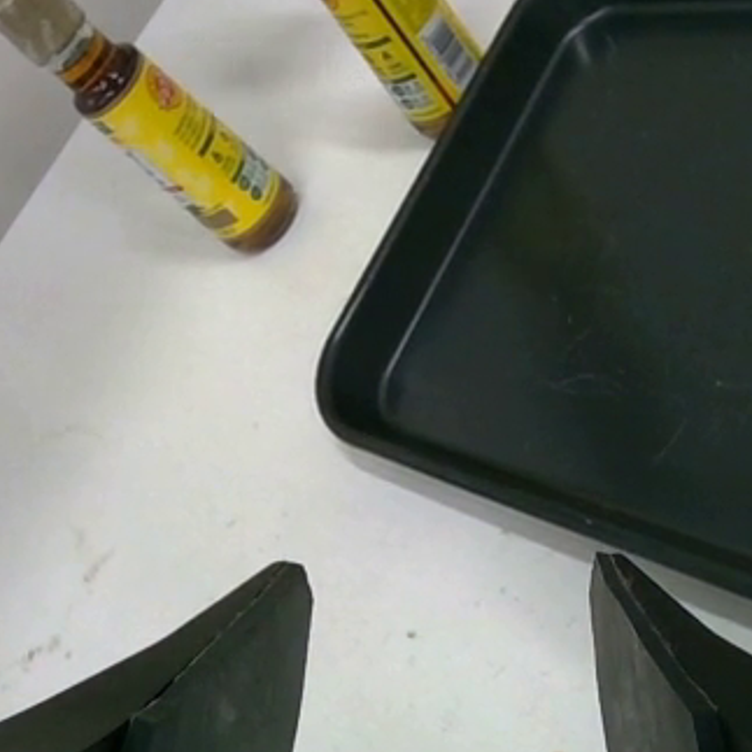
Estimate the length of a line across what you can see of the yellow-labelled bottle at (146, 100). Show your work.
True span ≈ 3.5 cm
Edges: (113, 138), (166, 77)
Span in the image = sqrt((166 - 113)^2 + (138 - 77)^2) = 81 px
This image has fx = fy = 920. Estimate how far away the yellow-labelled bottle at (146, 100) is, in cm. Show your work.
Distance from the camera = focal length * true span / span in the image = 920 * 3.5 / 81 = 39.8 cm
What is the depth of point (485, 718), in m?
0.295
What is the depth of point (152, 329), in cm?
47.8
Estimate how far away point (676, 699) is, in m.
0.088
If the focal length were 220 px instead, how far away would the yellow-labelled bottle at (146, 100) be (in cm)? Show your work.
Distance from the camera = focal length * true span / span in the image = 220 * 3.5 / 81 = 9.5 cm
